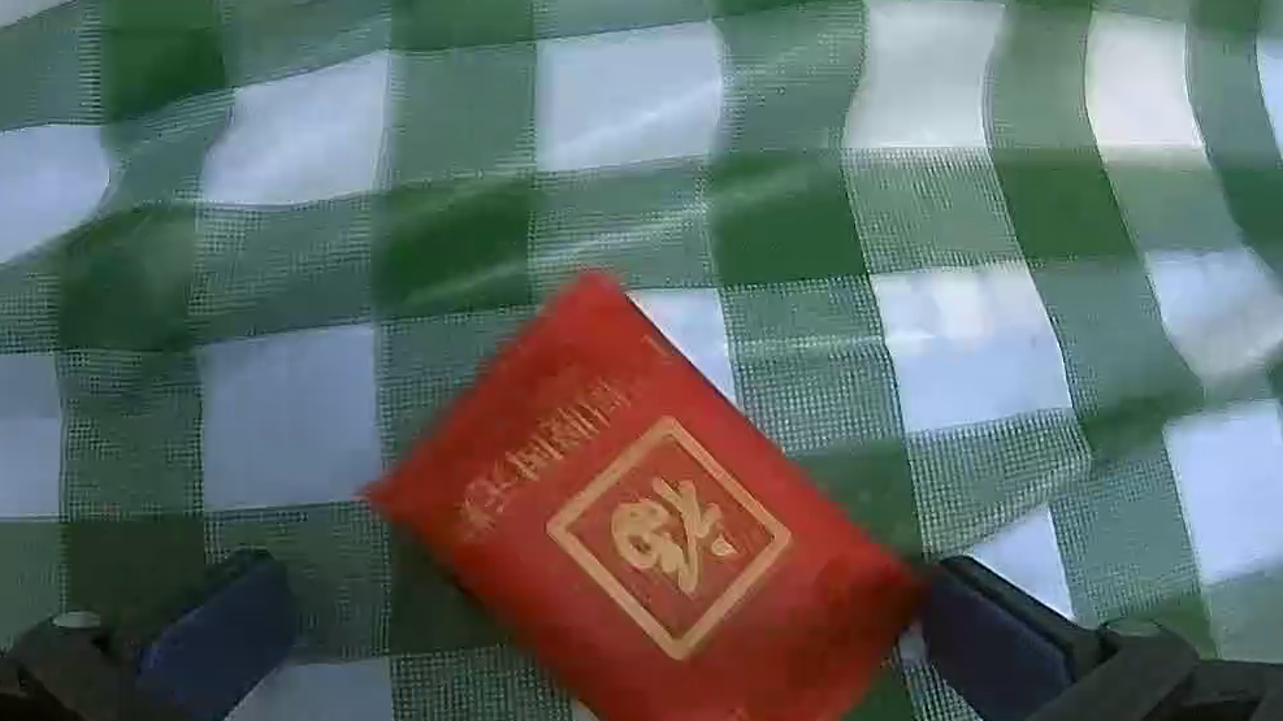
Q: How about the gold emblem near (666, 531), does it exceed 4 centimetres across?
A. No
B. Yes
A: A. No
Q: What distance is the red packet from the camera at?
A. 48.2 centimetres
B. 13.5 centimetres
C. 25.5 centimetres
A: B. 13.5 centimetres
